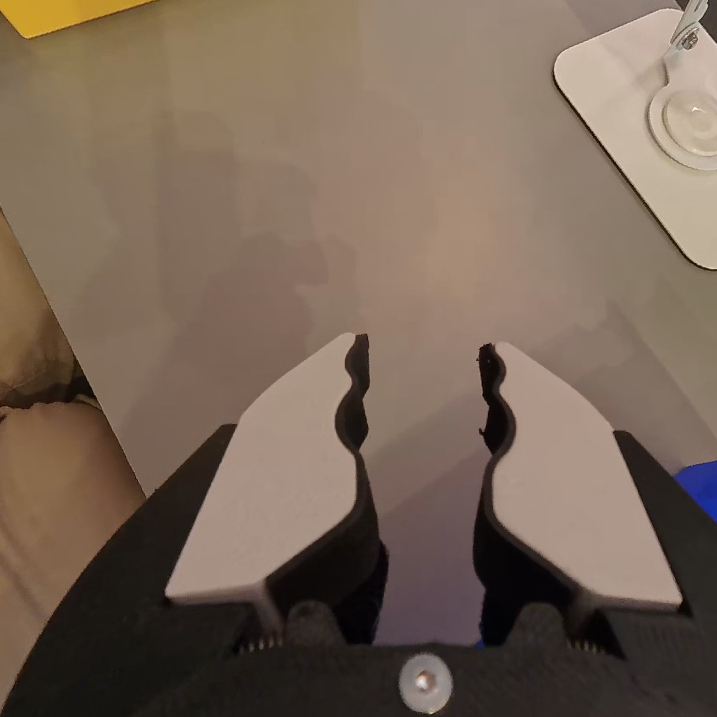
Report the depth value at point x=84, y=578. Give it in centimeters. 6.8
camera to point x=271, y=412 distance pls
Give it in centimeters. 9.8
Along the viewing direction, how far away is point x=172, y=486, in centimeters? 8.2
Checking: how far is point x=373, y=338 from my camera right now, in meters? 0.300
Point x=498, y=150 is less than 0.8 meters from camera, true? Yes.
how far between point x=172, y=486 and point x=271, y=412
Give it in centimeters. 2.4
